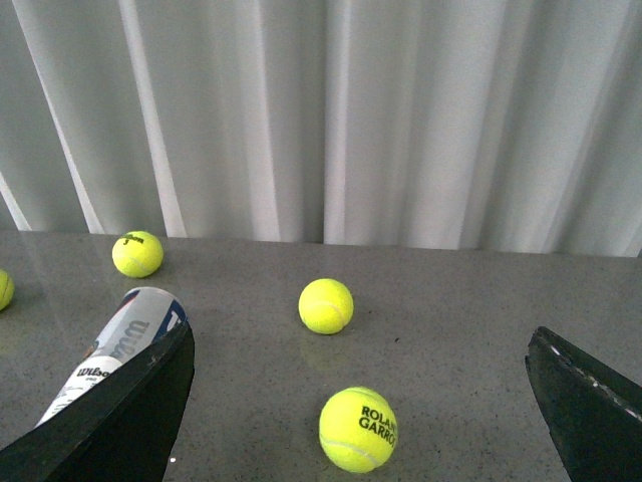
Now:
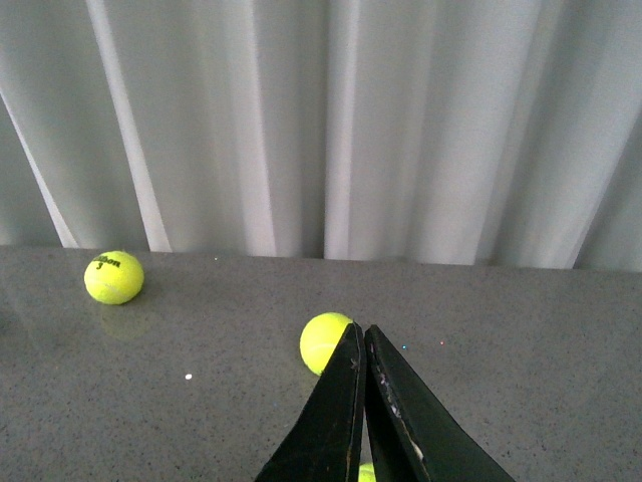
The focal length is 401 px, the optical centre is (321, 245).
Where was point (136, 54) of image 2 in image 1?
[162, 61]
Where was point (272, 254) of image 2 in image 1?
[276, 240]
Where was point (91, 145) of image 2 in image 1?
[119, 141]
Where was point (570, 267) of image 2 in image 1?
[546, 252]
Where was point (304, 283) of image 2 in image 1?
[304, 263]
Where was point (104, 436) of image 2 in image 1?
hidden
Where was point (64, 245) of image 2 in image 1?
[92, 231]
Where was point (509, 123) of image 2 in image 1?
[483, 119]
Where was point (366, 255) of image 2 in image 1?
[361, 241]
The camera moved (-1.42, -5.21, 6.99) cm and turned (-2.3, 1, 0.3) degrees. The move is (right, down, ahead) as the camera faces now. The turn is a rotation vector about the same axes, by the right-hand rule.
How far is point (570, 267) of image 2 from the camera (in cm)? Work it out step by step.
In image 1: (546, 252)
Lens distortion: small
Corrected for the turn = (546, 252) rotated by (2.3, -1, -0.3) degrees = (537, 235)
Shift in x = 537 - 570 = -33 px
Pixels from centre = 537 - 321 = 216 px
Depth = (focal length × move right - pixels from centre × move ahead) / shift = (401 × (-1.42) - 216 × 6.99) / (-33) = (-569.42 - 1509.84) / (-33) = -2079.26 / (-33) = 63.0 cm
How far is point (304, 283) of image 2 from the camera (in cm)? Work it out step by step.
In image 1: (304, 263)
Lens distortion: small
Corrected for the turn = (304, 263) rotated by (2.3, -1, -0.3) degrees = (297, 247)
Shift in y = 247 - 283 = -36 px
Pixels from centre = 247 - 245 = 2 px
Depth = (focal length × move down - pixels from centre × move ahead) / shift = (401 × (-5.21) - 2 × 6.99) / (-36) = (-2089.21 - 13.98) / (-36) = -2103.19 / (-36) = 58.4 cm
